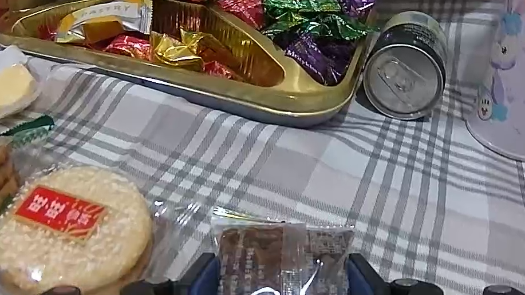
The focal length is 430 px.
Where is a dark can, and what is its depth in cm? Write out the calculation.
Pixel: (408, 70)
Endpoints: (367, 55), (446, 75)
Size in pixels = √((446 − 367)² + (75 − 55)²) = 81 px
Physical size ≈ 5.4 cm
Distance from the camera = focal length × physical size ÷ size in pixels = 430 × 5.4 ÷ 81 = 28.7 cm
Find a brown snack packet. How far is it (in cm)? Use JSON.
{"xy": [282, 282], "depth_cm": 13.0}
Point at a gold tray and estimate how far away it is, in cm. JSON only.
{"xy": [216, 87], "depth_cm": 24.4}
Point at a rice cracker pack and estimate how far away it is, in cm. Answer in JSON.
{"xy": [70, 227], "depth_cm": 15.5}
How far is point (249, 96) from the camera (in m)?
0.241
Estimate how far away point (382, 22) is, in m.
0.337
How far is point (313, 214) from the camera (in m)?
0.204
